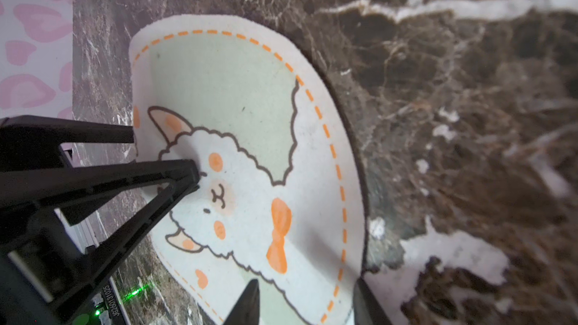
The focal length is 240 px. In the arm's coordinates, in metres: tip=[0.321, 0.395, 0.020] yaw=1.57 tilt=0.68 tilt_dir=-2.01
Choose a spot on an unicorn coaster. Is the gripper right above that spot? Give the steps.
Unicorn coaster: at (233, 105)
Where the gripper would land: (322, 250)
Gap right in the picture ≈ -0.059 m
Gap up in the picture ≈ 0.053 m
Picture right, in the arm's axes = (cos(yaw), sin(yaw)) = (cos(1.57), sin(1.57)) = (0.001, 1.000)
Picture up, in the arm's axes = (-sin(yaw), cos(yaw)) = (-1.000, 0.001)
Move = gap right * picture right + gap up * picture up = -0.059 * (0.001, 1.000) + 0.053 * (-1.000, 0.001) = (-0.053, -0.059) m
New position = tip + move = (0.321, 0.395) + (-0.053, -0.059) = (0.268, 0.336) m
Distance to move = sqrt((-0.053)^2 + (-0.059)^2) = 0.079 m
Lined up (within 0.02 m)? 0.079 >= 0.02, so no
